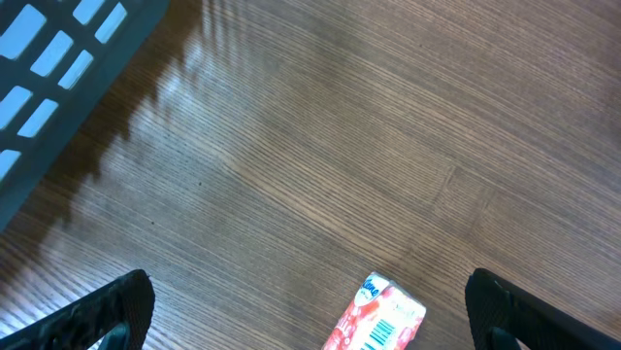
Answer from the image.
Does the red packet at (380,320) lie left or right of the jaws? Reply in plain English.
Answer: From the hand's current position, the red packet at (380,320) is to the right.
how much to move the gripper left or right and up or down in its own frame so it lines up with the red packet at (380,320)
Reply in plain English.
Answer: The sideways and vertical offset from the gripper's axis to the red packet at (380,320) is 0.042m right and 0.089m down.
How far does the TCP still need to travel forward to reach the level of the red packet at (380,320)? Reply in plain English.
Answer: Projected onto the approach axis, the distance from the fingertips to the red packet at (380,320) comes to 0.061m.
